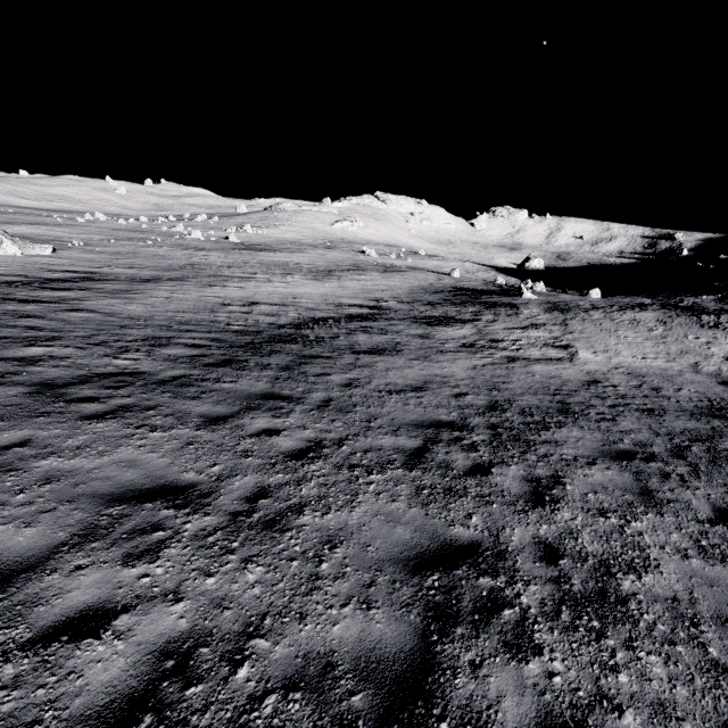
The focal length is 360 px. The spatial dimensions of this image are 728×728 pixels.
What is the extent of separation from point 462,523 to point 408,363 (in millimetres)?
8591

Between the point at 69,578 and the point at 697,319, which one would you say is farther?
the point at 697,319

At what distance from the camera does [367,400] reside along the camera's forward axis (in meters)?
9.54

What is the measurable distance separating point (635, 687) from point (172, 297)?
22.7 metres

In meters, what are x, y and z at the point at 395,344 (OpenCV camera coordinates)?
(1.39, -0.89, 16.20)

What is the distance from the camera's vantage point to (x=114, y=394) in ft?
27.0

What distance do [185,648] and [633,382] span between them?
1666cm

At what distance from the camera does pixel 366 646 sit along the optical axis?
3406 mm

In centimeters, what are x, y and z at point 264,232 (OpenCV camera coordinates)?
(-2095, -2766, 7662)

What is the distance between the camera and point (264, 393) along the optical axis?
934cm

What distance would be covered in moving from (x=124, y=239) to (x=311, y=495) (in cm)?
5358

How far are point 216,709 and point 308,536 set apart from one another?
77.9 inches

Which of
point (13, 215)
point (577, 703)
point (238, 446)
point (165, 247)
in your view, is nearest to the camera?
point (577, 703)

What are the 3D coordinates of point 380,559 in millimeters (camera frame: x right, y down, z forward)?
(202, 2387, 4453)

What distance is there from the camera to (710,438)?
31.2ft

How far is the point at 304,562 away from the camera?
4.28 m

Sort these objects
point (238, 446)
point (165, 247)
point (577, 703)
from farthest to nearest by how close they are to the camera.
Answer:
point (165, 247) > point (238, 446) > point (577, 703)

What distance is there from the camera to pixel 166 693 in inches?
113

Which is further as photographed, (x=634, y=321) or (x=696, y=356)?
(x=634, y=321)

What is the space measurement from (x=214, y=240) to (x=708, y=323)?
62.0 metres

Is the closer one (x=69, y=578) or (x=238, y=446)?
(x=69, y=578)

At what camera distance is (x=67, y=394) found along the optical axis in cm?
796

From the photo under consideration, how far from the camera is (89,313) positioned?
1527 cm
